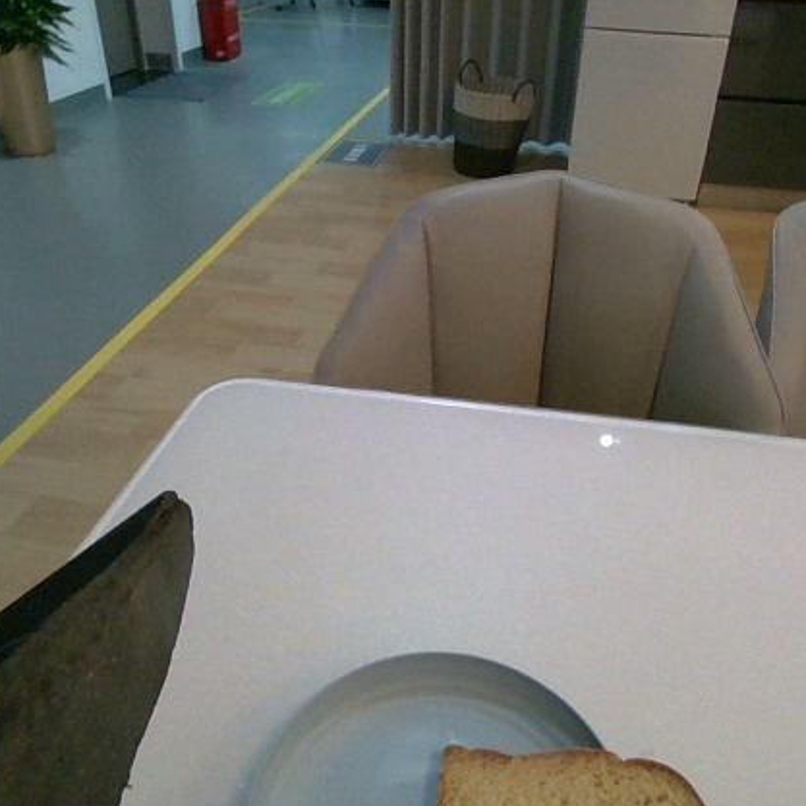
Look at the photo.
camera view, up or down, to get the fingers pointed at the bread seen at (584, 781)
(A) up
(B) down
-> (B)
